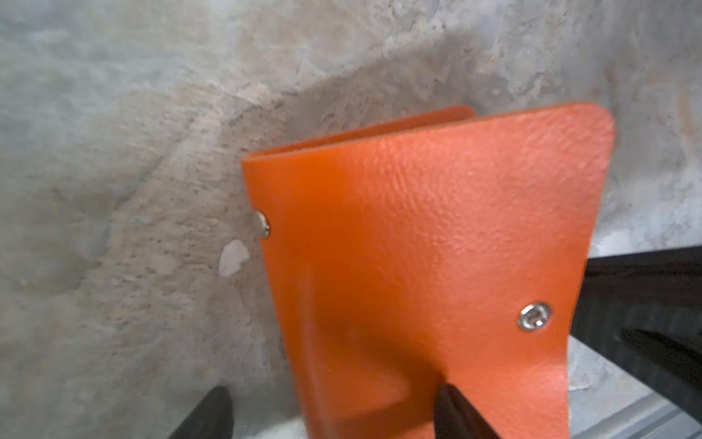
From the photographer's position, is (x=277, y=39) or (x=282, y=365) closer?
(x=277, y=39)

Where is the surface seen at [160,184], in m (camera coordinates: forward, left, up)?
(0.076, 0.044, 0.008)

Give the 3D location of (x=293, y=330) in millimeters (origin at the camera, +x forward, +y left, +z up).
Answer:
(85, 15, -26)

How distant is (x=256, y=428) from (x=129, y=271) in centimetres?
5.9

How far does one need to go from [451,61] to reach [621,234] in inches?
4.33

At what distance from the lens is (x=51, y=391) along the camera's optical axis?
3.07 inches

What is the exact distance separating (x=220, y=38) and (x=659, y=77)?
0.514 ft

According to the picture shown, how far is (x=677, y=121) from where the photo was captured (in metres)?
0.143

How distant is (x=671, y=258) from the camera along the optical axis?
0.084 meters

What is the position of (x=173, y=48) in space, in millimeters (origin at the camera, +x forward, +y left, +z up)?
(70, 39, 35)

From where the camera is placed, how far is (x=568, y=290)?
0.089 m

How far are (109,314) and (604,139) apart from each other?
0.116m

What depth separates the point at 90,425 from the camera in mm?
83

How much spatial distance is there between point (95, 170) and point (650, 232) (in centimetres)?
20.6

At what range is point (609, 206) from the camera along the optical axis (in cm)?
14.1

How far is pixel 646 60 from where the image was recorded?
12.7 centimetres

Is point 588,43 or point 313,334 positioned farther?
point 588,43

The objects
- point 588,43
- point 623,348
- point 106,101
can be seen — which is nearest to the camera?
point 106,101

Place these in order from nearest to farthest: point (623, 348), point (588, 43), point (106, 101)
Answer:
point (106, 101) < point (623, 348) < point (588, 43)

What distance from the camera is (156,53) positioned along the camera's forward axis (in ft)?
0.227

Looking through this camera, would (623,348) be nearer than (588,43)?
Yes

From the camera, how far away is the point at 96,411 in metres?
0.083

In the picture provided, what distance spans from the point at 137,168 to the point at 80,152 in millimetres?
11
